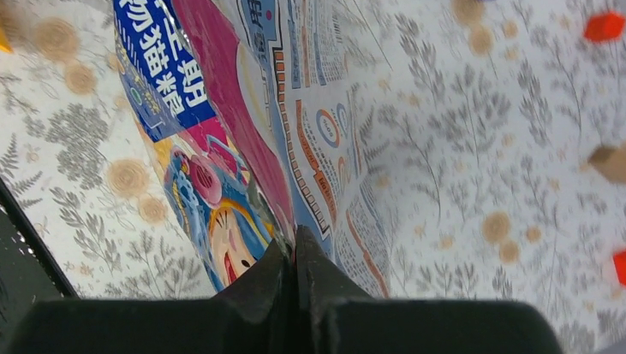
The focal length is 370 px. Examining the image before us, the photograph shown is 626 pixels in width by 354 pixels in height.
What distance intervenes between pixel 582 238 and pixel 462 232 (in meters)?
0.176

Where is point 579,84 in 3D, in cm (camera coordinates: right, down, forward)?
(32.1, -11.2, 45.8)

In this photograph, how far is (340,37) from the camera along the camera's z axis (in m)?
0.395

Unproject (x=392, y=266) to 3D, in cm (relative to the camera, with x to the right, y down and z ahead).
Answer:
(9.6, 10.8, 44.8)

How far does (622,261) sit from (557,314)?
0.107 meters

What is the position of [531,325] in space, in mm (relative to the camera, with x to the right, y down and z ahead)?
(19, 13, 32)

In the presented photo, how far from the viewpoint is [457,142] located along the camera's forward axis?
0.440m

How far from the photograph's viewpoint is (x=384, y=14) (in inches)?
15.81

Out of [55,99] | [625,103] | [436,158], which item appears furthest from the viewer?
[625,103]

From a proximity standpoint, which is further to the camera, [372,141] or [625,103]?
[625,103]

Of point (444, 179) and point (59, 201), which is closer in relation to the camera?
point (59, 201)

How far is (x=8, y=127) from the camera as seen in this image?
1.141ft

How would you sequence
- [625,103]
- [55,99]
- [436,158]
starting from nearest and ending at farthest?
1. [55,99]
2. [436,158]
3. [625,103]

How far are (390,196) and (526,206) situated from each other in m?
0.180

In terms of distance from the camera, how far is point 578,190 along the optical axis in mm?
481

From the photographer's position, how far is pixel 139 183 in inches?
14.92

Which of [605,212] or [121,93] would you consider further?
[605,212]

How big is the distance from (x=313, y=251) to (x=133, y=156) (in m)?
0.325

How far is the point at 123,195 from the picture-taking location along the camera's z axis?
14.87 inches

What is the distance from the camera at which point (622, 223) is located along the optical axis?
19.77 inches

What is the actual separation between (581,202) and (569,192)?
0.023m

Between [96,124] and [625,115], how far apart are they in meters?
0.620

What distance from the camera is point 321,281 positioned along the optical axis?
87mm
